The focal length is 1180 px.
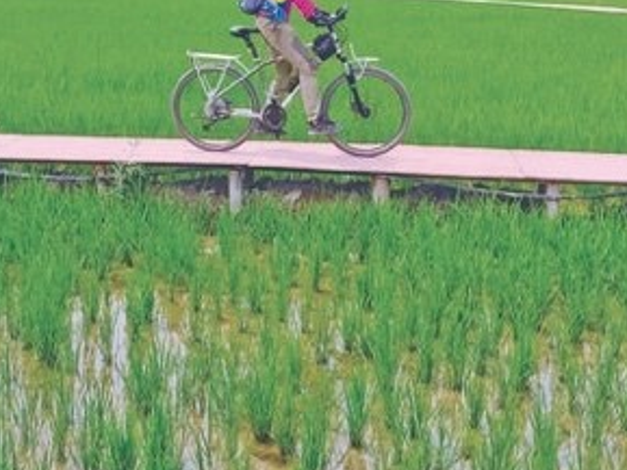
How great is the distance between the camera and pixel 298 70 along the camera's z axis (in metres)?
7.49

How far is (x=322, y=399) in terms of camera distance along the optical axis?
425 cm

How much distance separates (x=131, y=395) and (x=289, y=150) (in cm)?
378

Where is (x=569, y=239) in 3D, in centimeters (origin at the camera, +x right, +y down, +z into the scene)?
(133, 1, 634)

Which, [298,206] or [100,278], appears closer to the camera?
[100,278]

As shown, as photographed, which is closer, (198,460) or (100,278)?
(198,460)

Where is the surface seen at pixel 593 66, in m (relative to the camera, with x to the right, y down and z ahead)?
(3.06, -1.87, 13.23)

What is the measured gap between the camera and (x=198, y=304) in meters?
5.58

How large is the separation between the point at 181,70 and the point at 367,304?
7176mm

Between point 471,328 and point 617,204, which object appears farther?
point 617,204

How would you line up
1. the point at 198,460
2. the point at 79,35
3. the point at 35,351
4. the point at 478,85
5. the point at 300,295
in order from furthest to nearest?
the point at 79,35, the point at 478,85, the point at 300,295, the point at 35,351, the point at 198,460

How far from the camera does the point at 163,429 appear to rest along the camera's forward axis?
3861mm

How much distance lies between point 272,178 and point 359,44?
812 cm

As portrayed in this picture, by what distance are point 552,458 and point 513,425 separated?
250mm

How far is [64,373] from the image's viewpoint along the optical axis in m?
4.69

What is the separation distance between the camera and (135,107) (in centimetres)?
975

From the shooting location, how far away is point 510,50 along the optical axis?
47.9 feet

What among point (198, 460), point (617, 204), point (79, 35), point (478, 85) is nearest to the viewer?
point (198, 460)

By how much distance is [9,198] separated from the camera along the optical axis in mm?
7075

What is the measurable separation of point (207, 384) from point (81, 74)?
7894 millimetres

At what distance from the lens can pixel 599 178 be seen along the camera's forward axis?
6.99 metres

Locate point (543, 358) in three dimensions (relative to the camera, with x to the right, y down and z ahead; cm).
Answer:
(95, 51, 510)

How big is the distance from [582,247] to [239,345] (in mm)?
2010
